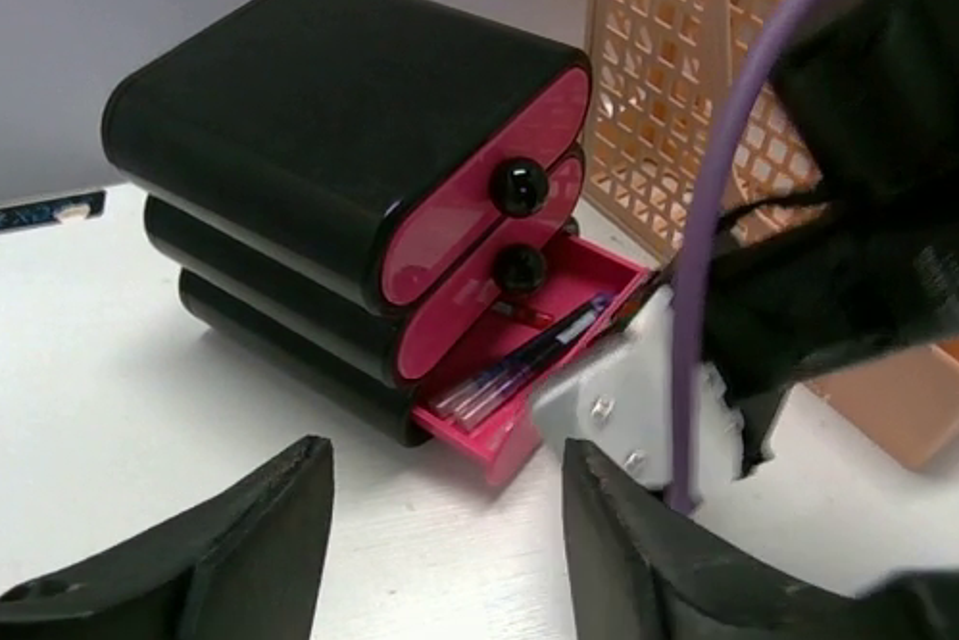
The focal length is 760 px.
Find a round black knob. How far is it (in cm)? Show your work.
Location: (517, 181)
Edge pixels: (519, 158), (519, 218)
Span in pixels = 218 - 158 = 60 px
Actual span ~ 2.9 cm
Distance from the camera = focal length * actual span / span in pixels = 760 * 2.9 / 60 = 36.7 cm
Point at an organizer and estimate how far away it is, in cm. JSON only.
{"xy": [346, 150], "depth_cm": 35.1}
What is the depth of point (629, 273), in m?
0.48
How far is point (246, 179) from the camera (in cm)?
35.6
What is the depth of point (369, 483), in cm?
45.1
